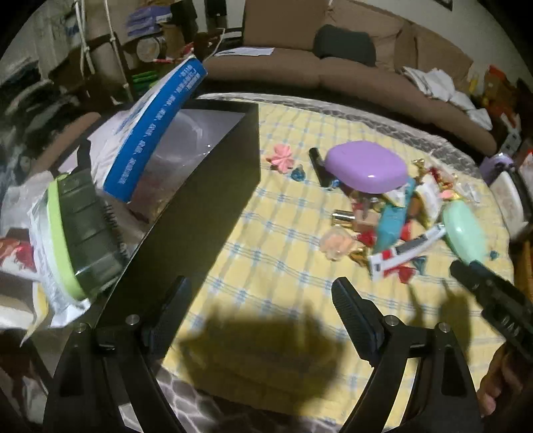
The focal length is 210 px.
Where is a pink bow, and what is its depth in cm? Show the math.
Pixel: (281, 157)
Edges: (273, 147), (290, 170)
Size in pixels = √((290 − 273)² + (170 − 147)²) = 29 px
Actual size ≈ 4.3 cm
Distance = focal length × actual size / size in pixels = 210 × 4.3 / 29 = 31.1 cm
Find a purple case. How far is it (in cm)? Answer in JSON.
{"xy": [366, 167], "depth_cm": 24.8}
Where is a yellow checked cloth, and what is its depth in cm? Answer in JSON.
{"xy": [266, 240], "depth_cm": 23.8}
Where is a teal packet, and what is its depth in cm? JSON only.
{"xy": [391, 223], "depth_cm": 22.5}
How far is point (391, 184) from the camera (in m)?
0.237
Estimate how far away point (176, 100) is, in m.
0.126
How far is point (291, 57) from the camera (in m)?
0.803
